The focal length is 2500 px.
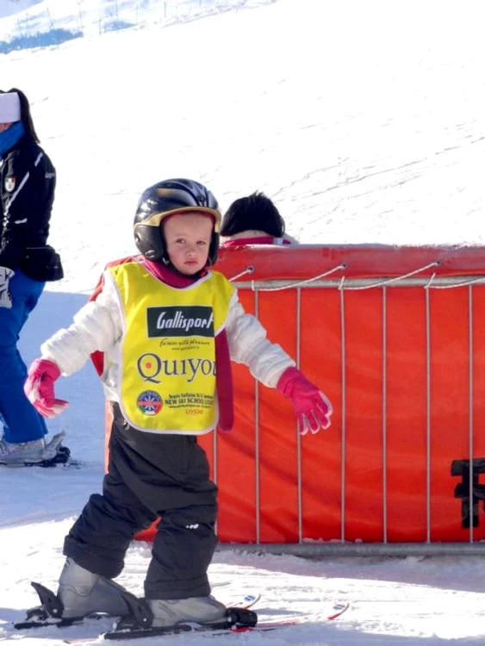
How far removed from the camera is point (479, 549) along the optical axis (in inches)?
360

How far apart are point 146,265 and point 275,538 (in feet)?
6.79

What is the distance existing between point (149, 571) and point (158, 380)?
1.87 ft

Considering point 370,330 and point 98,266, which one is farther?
point 98,266

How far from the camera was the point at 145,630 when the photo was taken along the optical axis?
725 centimetres

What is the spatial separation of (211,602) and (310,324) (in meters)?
1.97

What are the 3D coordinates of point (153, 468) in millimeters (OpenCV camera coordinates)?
(-263, 431, 7410)

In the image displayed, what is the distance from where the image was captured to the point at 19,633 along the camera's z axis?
7375 millimetres

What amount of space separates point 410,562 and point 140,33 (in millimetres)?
47670

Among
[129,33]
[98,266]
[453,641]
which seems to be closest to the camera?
[453,641]

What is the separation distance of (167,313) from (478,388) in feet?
6.87

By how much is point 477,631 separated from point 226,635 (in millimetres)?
728

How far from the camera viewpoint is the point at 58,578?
867 centimetres

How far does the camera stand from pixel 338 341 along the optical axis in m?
9.21

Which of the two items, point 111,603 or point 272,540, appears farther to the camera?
point 272,540

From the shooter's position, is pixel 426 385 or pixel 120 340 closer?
pixel 120 340

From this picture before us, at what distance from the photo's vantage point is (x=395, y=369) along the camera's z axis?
922 cm

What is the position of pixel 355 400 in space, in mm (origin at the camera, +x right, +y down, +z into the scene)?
(417, 288, 9227)

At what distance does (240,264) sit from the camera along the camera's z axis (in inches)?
358

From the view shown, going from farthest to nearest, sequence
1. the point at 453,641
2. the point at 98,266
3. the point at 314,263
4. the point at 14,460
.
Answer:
the point at 98,266, the point at 14,460, the point at 314,263, the point at 453,641

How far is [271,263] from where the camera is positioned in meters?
9.11

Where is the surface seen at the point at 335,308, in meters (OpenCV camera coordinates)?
(0.34, -0.05, 9.20)

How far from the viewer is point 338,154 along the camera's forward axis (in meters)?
36.0
